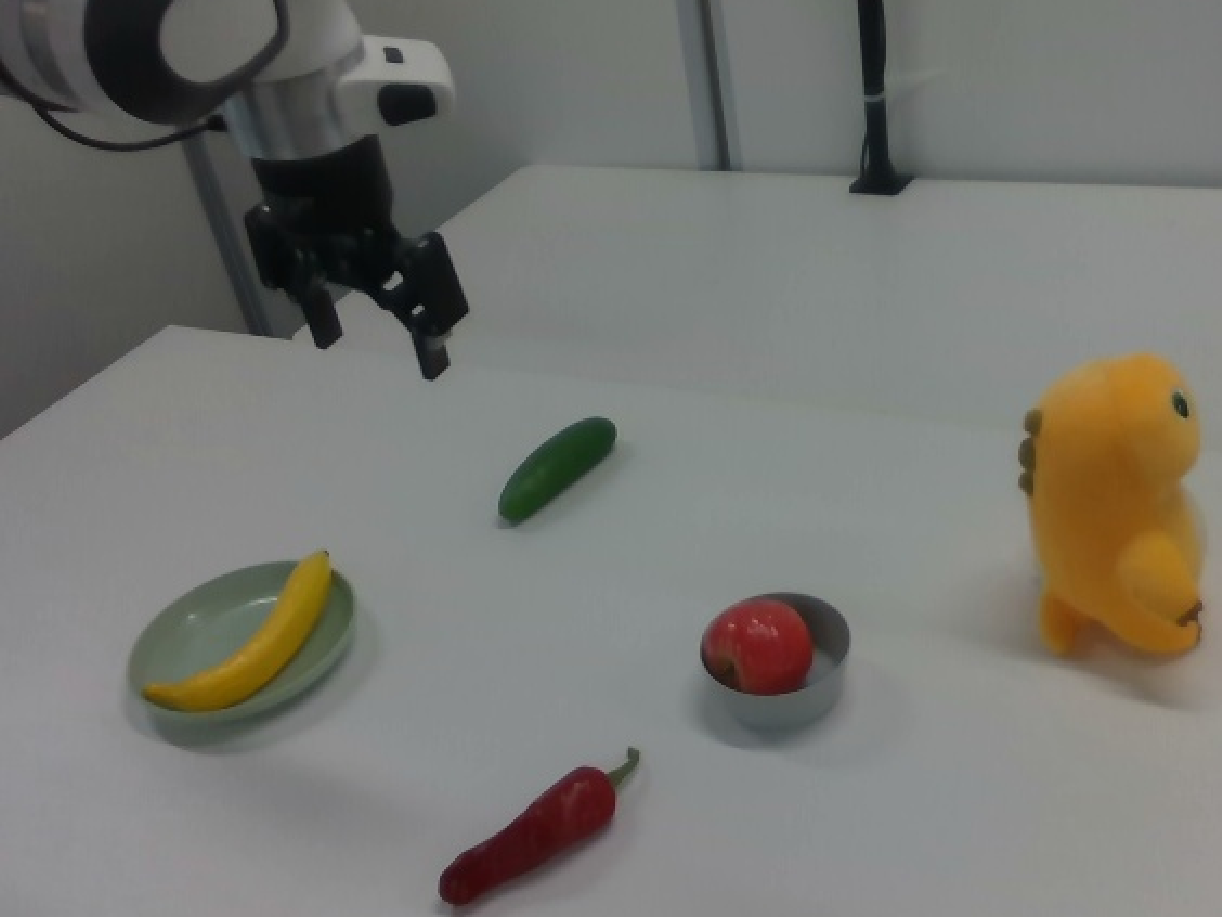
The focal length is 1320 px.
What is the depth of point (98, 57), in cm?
61.0
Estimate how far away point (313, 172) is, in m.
0.76
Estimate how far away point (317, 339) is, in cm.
89.1
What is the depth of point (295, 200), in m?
0.77
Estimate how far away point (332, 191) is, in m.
0.77
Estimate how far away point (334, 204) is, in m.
0.77
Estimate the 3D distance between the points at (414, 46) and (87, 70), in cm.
21.0
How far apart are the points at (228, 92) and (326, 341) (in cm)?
25.8
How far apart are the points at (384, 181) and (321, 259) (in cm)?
6.9
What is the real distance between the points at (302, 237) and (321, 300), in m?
0.10
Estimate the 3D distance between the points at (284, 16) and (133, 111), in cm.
9.9
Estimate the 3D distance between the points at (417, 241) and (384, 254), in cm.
2.3
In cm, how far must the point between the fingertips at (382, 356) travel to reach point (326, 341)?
4.4
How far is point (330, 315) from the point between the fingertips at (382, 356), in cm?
4.8
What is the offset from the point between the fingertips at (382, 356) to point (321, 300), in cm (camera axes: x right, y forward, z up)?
-4.0, -0.2, 3.8
